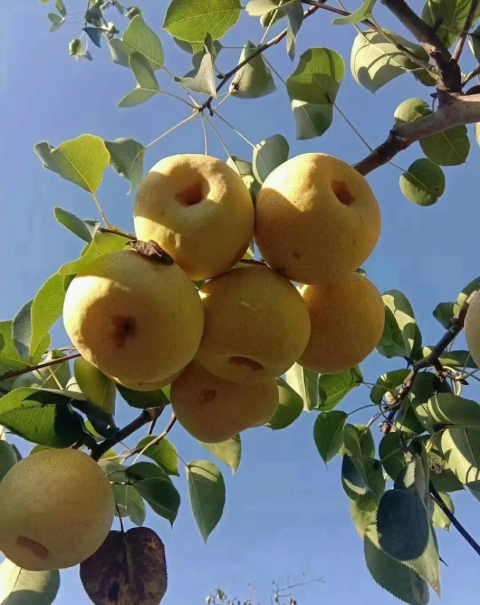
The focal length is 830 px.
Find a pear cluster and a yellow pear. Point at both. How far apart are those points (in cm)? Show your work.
Pear cluster: at (230, 293), depth ≈ 49.3 cm
Yellow pear: at (134, 316), depth ≈ 46.1 cm
Difference across the image ≈ 5.5 cm
Depth difference = 49.3 − 46.1 = 3.2 cm
Total distance = √(difference across the image² + depth difference²) = √(5.5² + 3.2²) = 6.4 cm
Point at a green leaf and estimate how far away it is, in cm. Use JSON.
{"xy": [408, 533], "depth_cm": 53.5}
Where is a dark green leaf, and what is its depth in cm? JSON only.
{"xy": [206, 495], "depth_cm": 67.0}
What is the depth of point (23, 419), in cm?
55.6
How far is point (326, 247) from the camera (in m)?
0.492
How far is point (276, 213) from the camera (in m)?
0.498
